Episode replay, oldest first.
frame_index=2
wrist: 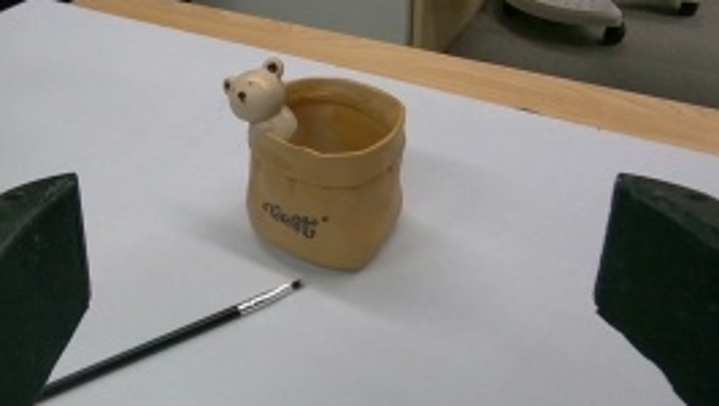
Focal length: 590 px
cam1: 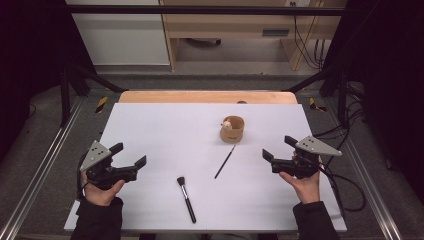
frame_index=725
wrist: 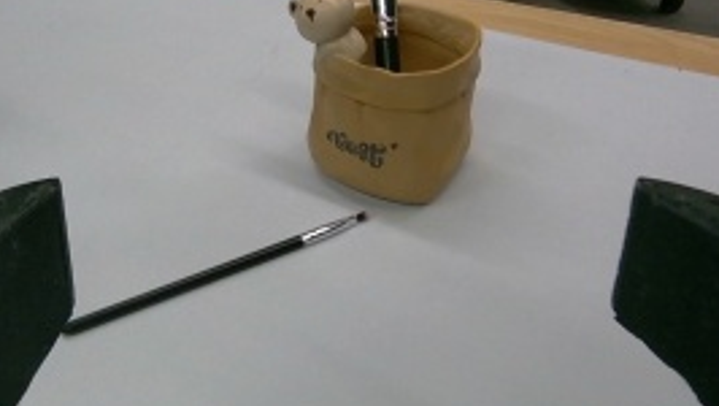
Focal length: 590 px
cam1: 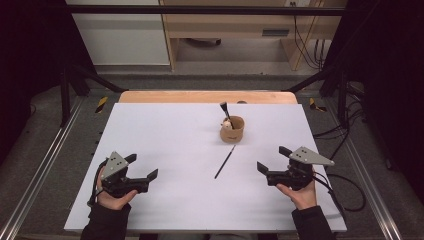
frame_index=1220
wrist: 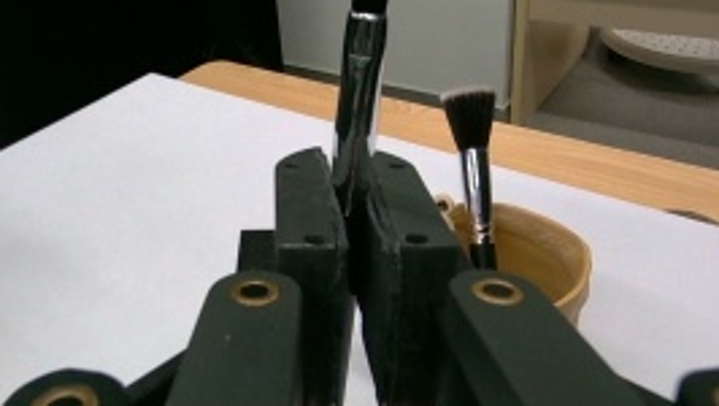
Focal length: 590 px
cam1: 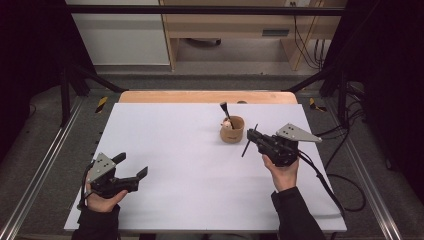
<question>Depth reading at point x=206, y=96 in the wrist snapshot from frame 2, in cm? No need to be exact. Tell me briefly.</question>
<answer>Approximately 45 centimetres.</answer>
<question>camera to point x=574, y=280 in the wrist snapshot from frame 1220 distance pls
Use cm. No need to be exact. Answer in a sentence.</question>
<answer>It's about 27 centimetres away.</answer>
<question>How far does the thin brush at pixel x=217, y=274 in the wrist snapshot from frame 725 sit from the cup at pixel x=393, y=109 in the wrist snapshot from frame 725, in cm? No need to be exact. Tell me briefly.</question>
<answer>Roughly 11 centimetres in a straight line.</answer>
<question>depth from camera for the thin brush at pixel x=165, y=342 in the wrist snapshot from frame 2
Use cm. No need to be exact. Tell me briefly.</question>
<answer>Approximately 27 centimetres.</answer>
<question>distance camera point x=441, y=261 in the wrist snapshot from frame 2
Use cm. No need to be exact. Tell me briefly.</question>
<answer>About 32 centimetres from the camera.</answer>
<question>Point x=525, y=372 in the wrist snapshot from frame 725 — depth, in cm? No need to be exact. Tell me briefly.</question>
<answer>23 centimetres.</answer>
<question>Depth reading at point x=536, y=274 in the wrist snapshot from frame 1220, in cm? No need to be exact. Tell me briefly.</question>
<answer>30 centimetres or so.</answer>
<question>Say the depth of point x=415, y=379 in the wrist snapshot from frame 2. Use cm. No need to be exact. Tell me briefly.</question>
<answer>About 26 centimetres from the camera.</answer>
